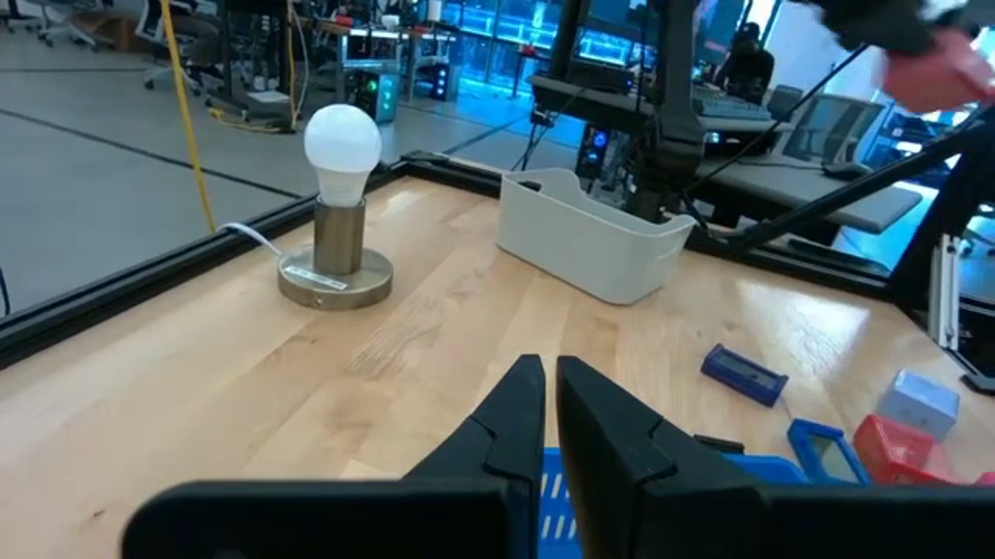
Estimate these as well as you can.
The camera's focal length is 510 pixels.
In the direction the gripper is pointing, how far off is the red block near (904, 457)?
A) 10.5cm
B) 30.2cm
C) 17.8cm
C
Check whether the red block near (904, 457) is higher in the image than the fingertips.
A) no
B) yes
A
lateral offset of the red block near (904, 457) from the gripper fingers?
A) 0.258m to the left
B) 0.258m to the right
B
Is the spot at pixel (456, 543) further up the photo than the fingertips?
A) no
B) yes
A
